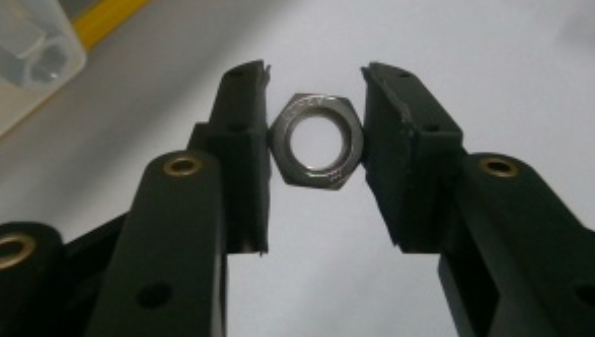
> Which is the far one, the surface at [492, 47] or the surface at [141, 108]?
the surface at [492, 47]
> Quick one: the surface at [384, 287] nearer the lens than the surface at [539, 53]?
yes
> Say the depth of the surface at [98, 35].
273 mm
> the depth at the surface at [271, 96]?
286 mm
